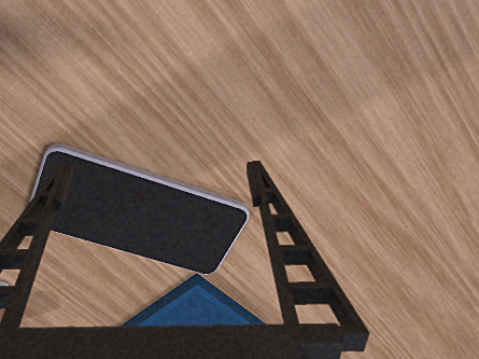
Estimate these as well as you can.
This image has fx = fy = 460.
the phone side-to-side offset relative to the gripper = 1.9 cm to the left
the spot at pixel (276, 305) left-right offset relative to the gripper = 9.4 cm to the right
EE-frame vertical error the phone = 12.8 cm down
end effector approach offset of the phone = 11.3 cm
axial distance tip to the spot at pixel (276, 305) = 11.7 cm
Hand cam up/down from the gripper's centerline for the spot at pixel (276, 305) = down
